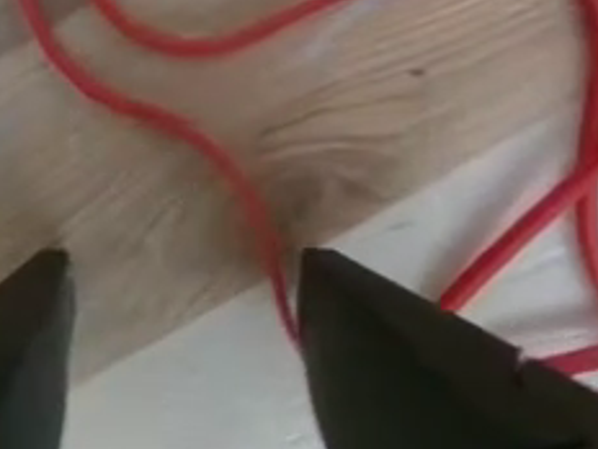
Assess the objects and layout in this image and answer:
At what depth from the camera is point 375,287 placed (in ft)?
0.318

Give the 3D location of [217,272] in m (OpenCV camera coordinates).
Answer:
(-0.011, 0.006, 0.107)

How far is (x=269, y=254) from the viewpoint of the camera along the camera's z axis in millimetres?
108

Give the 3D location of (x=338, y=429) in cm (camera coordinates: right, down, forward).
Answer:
(0.4, 2.2, 9.7)

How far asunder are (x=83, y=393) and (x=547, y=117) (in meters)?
0.068

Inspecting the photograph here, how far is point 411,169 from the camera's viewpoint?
10.9 centimetres

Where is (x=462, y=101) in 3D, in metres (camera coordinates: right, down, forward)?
(0.019, -0.015, 0.108)

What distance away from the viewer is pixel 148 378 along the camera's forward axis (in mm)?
110

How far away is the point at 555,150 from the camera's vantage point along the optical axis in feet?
0.376

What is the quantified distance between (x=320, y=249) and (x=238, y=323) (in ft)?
0.047

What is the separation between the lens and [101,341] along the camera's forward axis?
106 millimetres

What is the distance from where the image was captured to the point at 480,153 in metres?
0.111

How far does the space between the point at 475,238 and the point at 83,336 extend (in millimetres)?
52

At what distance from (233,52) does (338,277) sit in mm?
28

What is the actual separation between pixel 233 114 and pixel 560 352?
6.0 centimetres

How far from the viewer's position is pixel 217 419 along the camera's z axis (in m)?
0.115

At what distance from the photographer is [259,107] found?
10.0 centimetres
